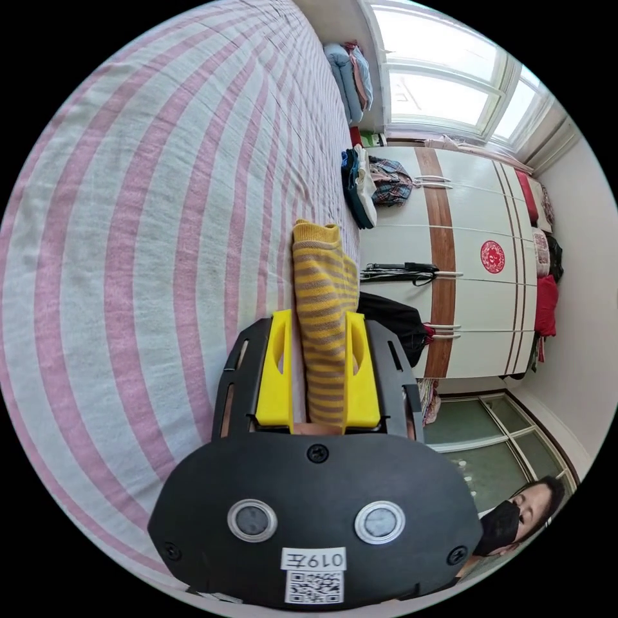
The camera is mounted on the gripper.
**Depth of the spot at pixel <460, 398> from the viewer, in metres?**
2.07 m

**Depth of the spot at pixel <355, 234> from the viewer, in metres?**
0.86 m

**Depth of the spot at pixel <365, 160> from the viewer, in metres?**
0.68 m

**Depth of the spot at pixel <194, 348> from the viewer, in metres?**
0.10 m

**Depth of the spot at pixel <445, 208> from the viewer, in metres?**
1.38 m

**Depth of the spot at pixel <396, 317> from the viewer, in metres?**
1.56 m

